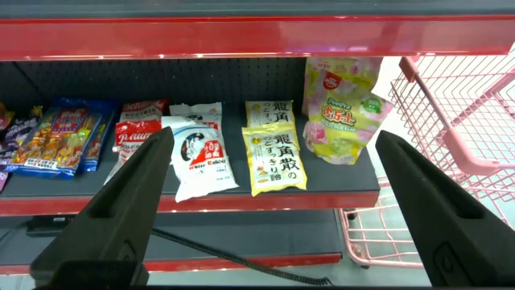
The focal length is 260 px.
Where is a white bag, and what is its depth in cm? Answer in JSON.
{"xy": [201, 157], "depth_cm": 58.3}
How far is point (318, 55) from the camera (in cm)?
28.0
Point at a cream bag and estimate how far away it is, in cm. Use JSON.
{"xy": [273, 157], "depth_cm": 61.7}
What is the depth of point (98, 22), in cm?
25.4
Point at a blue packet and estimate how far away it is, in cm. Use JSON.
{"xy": [60, 137], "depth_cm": 63.4}
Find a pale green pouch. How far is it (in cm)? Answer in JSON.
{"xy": [342, 109], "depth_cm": 54.6}
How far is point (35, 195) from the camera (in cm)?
57.7
